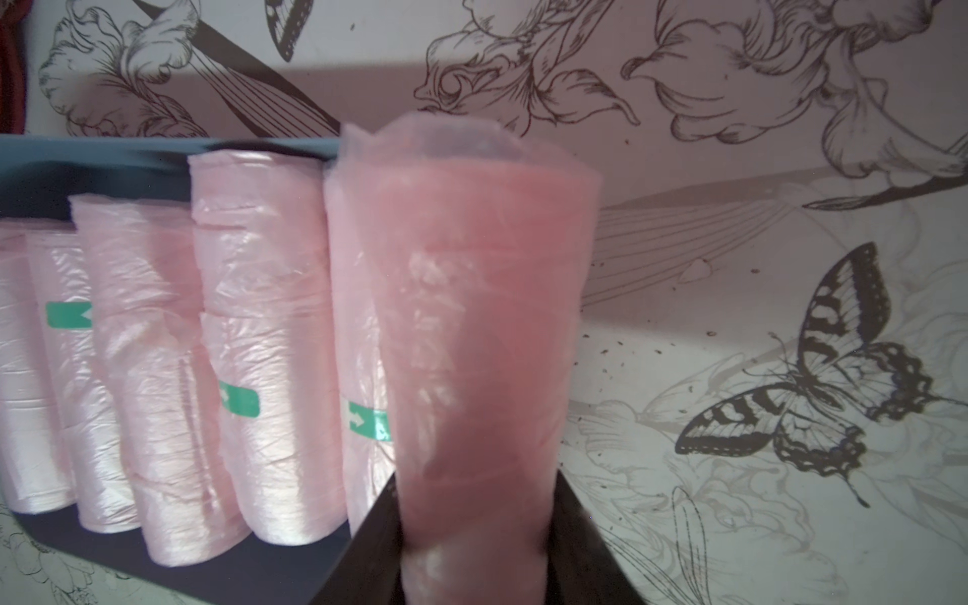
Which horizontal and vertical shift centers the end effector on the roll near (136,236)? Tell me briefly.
Roughly 4.6 in to the left and 2.1 in up.
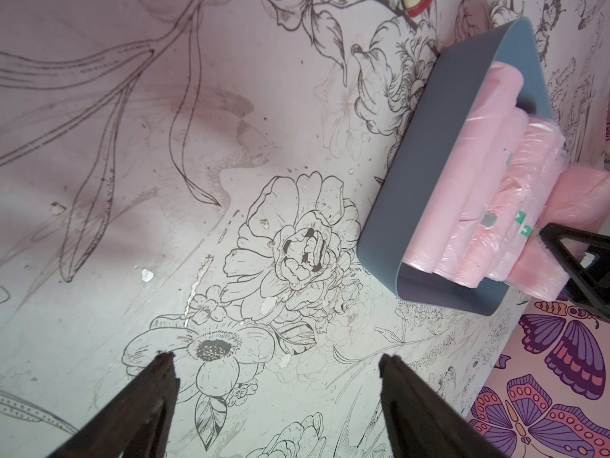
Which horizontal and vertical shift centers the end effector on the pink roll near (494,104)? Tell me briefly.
Roughly 5.2 in to the right and 3.1 in up.
